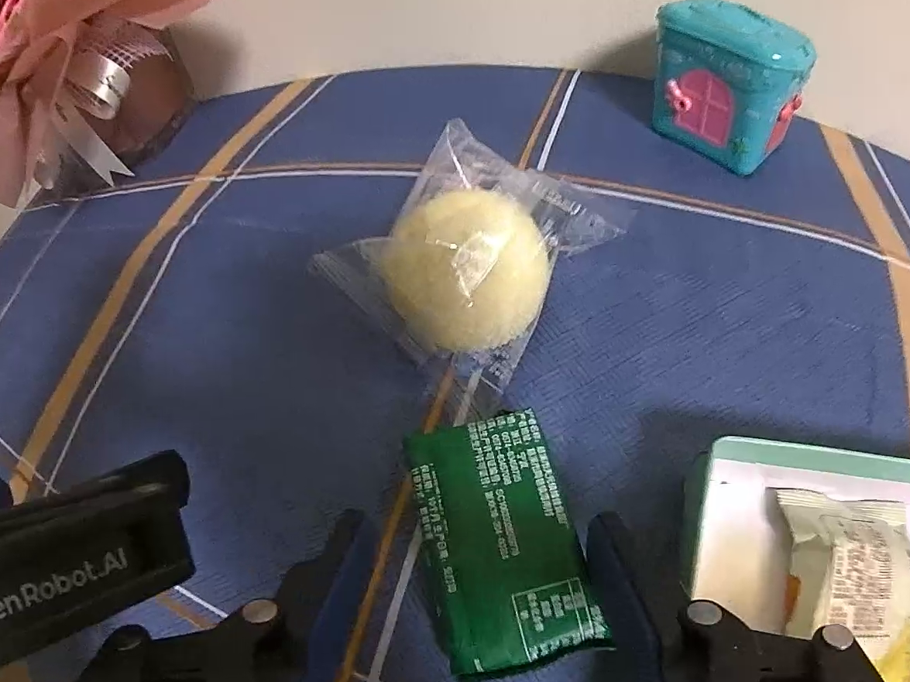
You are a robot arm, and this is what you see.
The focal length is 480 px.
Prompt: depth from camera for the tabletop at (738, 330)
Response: about 169 mm

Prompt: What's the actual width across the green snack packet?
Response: about 41 mm

